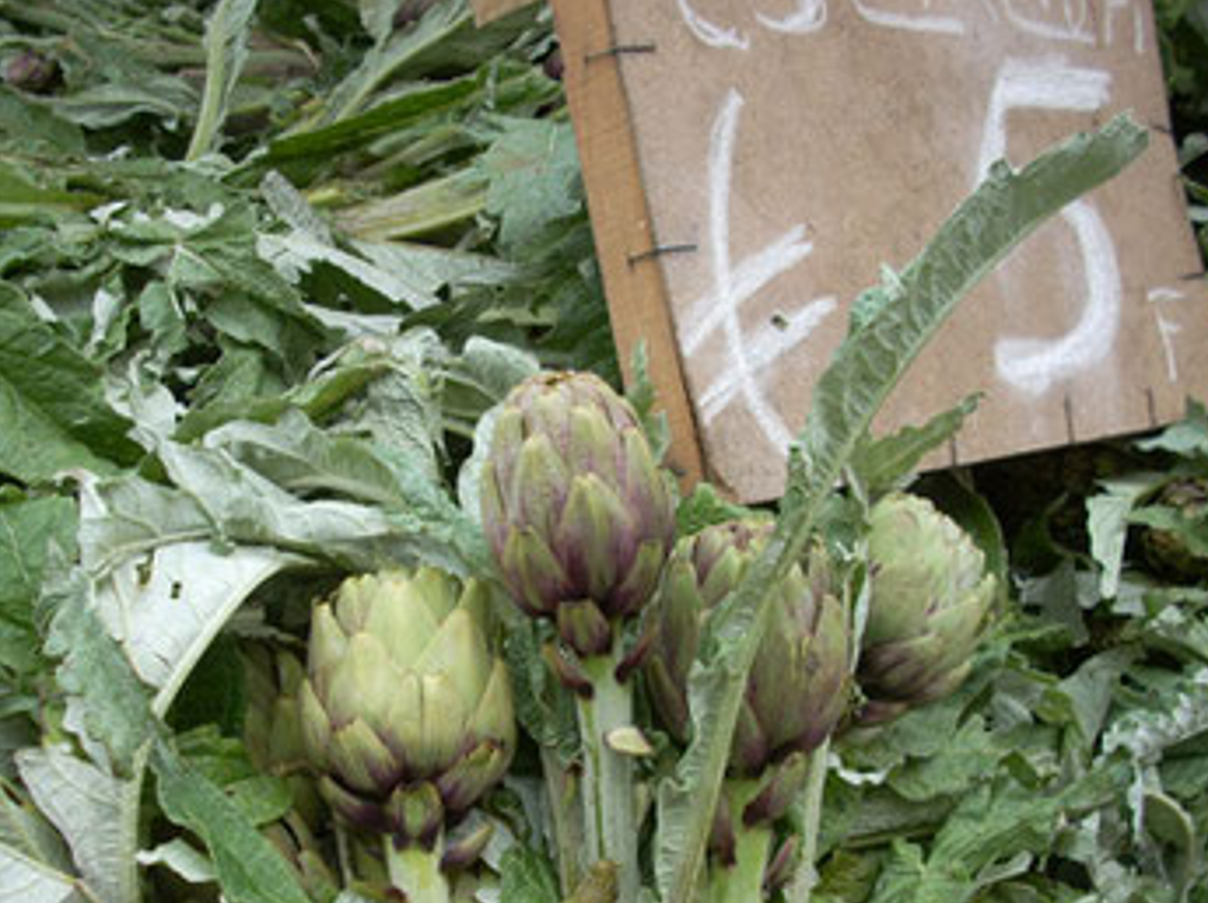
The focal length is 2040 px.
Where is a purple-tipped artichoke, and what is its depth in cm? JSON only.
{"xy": [575, 505], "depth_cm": 77.4}
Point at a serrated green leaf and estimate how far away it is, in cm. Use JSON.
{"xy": [828, 470], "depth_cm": 78.0}
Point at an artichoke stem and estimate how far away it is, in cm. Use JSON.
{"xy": [614, 827], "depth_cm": 80.6}
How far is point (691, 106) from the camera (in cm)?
101.8
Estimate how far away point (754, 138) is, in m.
1.05
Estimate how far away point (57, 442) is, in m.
0.93
